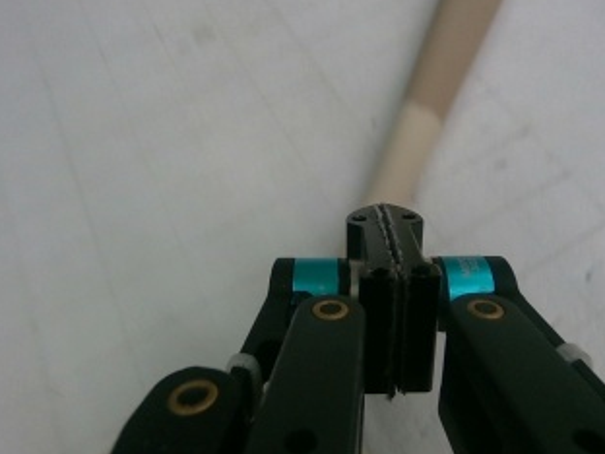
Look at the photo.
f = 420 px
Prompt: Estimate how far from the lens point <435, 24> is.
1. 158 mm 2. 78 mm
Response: 1

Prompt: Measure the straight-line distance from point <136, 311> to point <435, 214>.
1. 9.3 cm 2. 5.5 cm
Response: 1

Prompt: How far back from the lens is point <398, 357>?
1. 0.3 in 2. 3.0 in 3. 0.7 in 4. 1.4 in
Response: 2

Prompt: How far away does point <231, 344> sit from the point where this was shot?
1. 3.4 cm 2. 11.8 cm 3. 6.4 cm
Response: 2

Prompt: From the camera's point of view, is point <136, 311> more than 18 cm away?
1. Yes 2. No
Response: 2

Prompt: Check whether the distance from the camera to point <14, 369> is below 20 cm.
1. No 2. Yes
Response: 2

